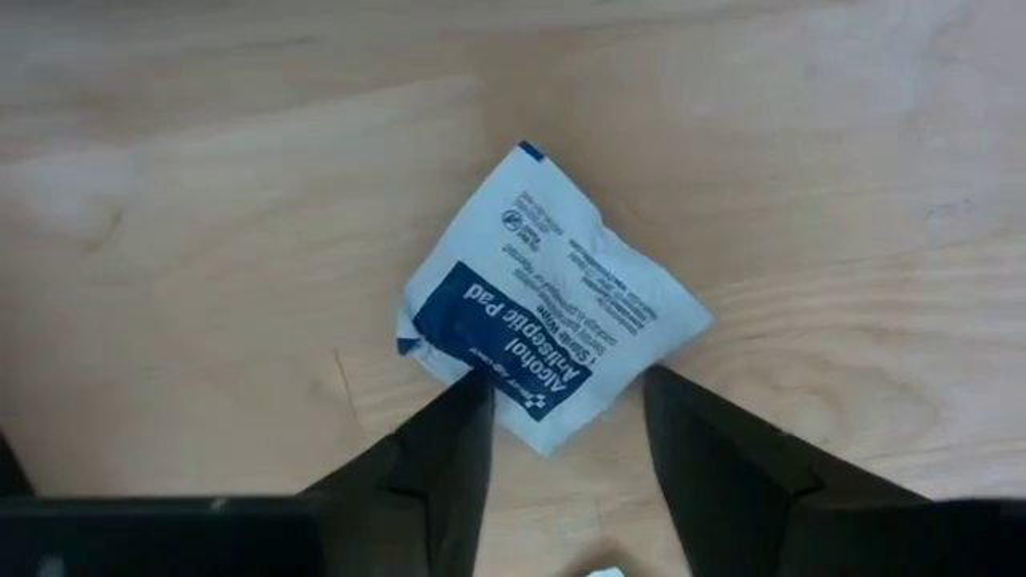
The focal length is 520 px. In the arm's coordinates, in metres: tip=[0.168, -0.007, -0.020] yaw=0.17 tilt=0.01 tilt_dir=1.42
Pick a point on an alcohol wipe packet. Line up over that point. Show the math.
Alcohol wipe packet: pixel (539, 303)
Spot straight below the gripper: (565, 384)
Offset right in the picture: about -0.006 m
Offset up in the picture: about 0.023 m
Picture right, in the arm's axes = (cos(yaw), sin(yaw)) = (cos(0.17), sin(0.17)) = (0.986, 0.169)
Picture up, in the arm's axes = (-sin(yaw), cos(yaw)) = (-0.169, 0.986)
Move = offset right * picture right + offset up * picture up = -0.006 * (0.986, 0.169) + 0.023 * (-0.169, 0.986) = (-0.010, 0.022) m
Target = tip + move = (0.168, -0.007) + (-0.010, 0.022) = (0.158, 0.015) m
Distance to move = sqrt((-0.010)^2 + 0.022^2) = 0.024 m
Lined up already (within 0.02 m)? 0.024 >= 0.02, so no
